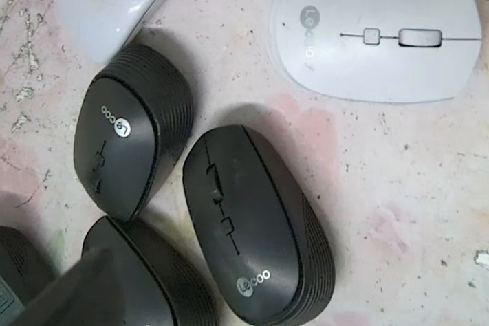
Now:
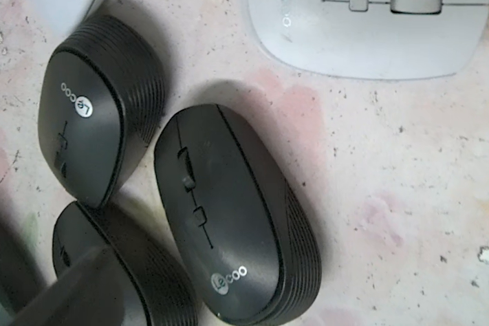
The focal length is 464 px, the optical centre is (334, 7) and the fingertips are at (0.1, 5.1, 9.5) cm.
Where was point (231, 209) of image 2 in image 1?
[256, 219]
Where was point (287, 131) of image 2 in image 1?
[304, 149]
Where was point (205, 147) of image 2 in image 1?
[232, 163]
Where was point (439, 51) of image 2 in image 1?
[439, 79]
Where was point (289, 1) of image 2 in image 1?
[312, 35]
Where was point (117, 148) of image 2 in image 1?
[150, 166]
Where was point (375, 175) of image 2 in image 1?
[383, 188]
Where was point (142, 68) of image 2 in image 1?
[173, 92]
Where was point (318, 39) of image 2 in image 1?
[335, 68]
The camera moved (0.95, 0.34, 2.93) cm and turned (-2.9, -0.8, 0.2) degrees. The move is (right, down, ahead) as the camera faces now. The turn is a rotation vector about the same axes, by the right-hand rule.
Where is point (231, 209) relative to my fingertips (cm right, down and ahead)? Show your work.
Match in image 1: (256, 219)
Lens distortion: small
With the camera's turn undone = (256, 219) rotated by (2.9, 0.8, -0.2) degrees = (265, 191)
Shift in x = 265 - 231 = 34 px
Pixels from centre = 265 - 334 = -69 px
Depth = (focal length × move right - pixels from centre × move ahead) / shift = (464 × 0.95 - (-69) × 2.93) / 34 = (440.8 - (-202.17)) / 34 = 642.97 / 34 = 18.9 cm
Right of the camera ≈ -4.2 cm
Down from the camera ≈ 7.7 cm
From the fingertips = (right, down, depth) - fingertips = (-4.2, 7.7, 18.9) - (0.1, 5.1, 9.5) = (-4.3, 2.6, 9.4) cm
Between the fingers? no
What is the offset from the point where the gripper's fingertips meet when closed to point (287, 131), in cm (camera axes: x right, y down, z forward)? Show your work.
Match in image 1: (304, 149)
Lens distortion: small
With the camera's turn undone = (304, 149) rotated by (2.9, 0.8, -0.2) degrees = (311, 124)
Shift in x = 311 - 287 = 24 px
Pixels from centre = 311 - 334 = -23 px
Depth = (focal length × move right - pixels from centre × move ahead) / shift = (464 × 0.95 - (-23) × 2.93) / 24 = (440.8 - (-67.39)) / 24 = 508.19 / 24 = 21.2 cm
Right of the camera ≈ -2.2 cm
Down from the camera ≈ 5.3 cm
From the fingertips = (right, down, depth) - fingertips = (-2.2, 5.3, 21.2) - (0.1, 5.1, 9.5) = (-2.3, 0.2, 11.7) cm
Between the fingers? no
